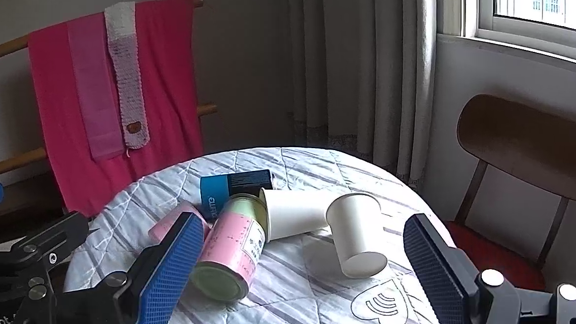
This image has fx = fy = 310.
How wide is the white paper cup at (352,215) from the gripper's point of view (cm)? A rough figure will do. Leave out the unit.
6

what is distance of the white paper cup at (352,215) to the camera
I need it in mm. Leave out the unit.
345

